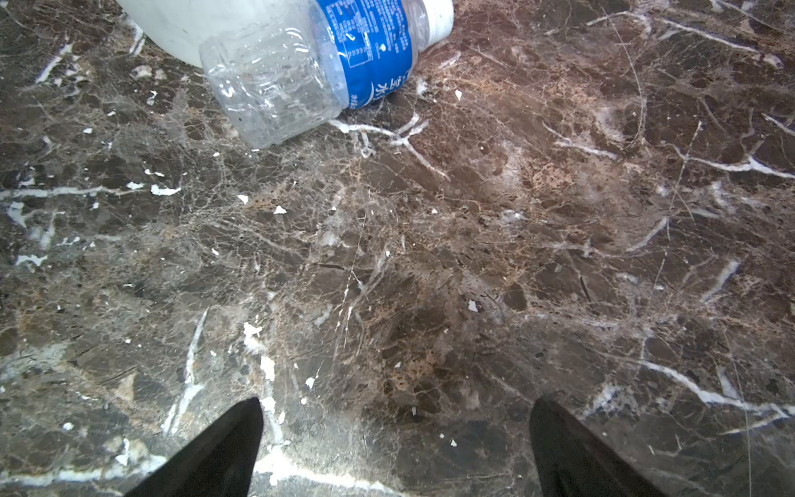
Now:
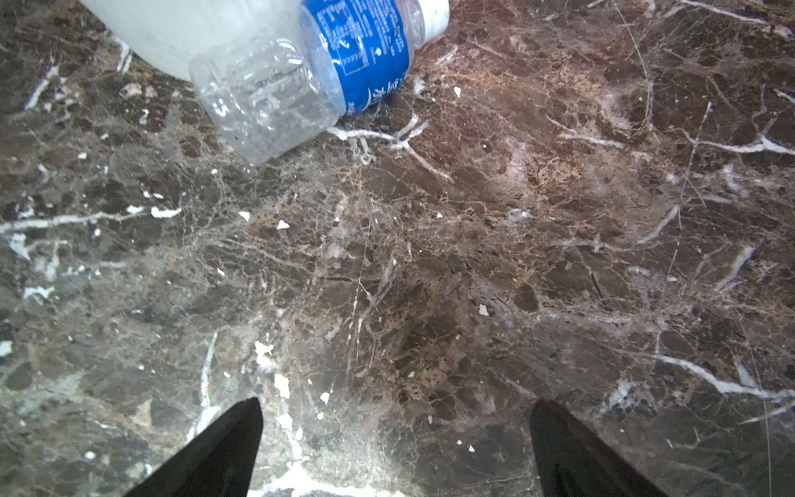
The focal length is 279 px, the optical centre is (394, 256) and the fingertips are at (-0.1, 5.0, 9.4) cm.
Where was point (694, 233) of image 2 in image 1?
[682, 244]
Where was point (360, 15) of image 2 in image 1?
[367, 11]
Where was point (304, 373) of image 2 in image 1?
[291, 357]
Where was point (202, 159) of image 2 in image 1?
[205, 142]
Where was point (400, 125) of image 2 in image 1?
[401, 123]
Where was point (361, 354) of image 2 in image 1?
[349, 342]
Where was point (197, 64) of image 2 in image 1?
[207, 46]
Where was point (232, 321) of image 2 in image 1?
[222, 300]
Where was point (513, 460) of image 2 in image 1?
[495, 457]
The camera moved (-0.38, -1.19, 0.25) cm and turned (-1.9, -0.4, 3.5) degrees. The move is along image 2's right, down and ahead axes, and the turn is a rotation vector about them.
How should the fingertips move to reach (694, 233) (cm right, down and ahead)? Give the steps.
In image 1: (682, 244)
Lens distortion: small
With the camera's turn undone = (682, 244) rotated by (1.9, 0.4, -3.5) degrees = (685, 217)
Shift in y = 217 - 233 = -16 px
Pixels from centre = 217 - 256 = -39 px
Depth = (focal length * move down - pixels from centre * move ahead) / shift = (279 * (-1.19) - (-39) * 0.25) / (-16) = (-332.01 - (-9.75)) / (-16) = -322.26 / (-16) = 20.1 cm
Right of the camera = (x - centre x) * depth / focal length = (694 - 394) * 20.1 / 279 = 21.6 cm
Down from the camera = (y - centre y) * depth / focal length = (233 - 256) * 20.1 / 279 = -1.7 cm
Offset = (right, down, depth) - fingertips = (21.6, -1.7, 20.1) - (-0.1, 5.0, 9.4) = (21.7, -6.7, 10.7) cm
Between the fingers? no
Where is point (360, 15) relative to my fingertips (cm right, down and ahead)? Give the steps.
In image 1: (367, 11)
Lens distortion: small, but non-square pixels can throw off triangulation
Estimated depth ≈ 15.5 cm
Right of the camera ≈ -1.9 cm
Down from the camera ≈ -12.6 cm
Offset = (right, down, depth) - fingertips = (-1.9, -12.6, 15.5) - (-0.1, 5.0, 9.4) = (-1.8, -17.6, 6.1) cm
Between the fingers? no
